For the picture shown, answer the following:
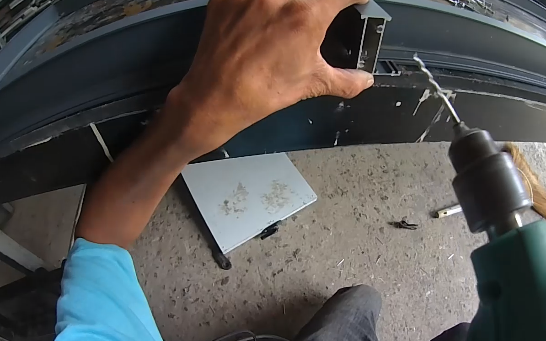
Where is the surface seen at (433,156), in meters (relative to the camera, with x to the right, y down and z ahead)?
(0.712, -0.081, 1.108)

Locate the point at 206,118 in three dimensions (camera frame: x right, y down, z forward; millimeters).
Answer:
(-37, -29, 153)

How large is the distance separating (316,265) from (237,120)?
80.4 centimetres

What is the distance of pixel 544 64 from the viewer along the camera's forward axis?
0.712ft

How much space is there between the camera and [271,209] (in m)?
0.96

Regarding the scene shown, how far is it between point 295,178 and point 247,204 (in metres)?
0.20

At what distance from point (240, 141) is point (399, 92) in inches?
5.69

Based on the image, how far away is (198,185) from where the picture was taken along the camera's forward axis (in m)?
1.01

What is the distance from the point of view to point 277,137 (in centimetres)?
24.7

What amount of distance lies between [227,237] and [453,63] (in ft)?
2.74

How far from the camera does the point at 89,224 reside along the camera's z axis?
0.727 feet

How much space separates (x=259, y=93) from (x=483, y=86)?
213 millimetres

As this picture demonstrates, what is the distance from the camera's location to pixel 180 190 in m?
1.06

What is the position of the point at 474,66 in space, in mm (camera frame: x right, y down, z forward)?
(190, -110, 208)

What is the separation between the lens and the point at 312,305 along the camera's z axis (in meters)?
0.78

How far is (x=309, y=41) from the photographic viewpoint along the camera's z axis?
0.14 m

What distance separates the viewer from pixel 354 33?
0.634 feet
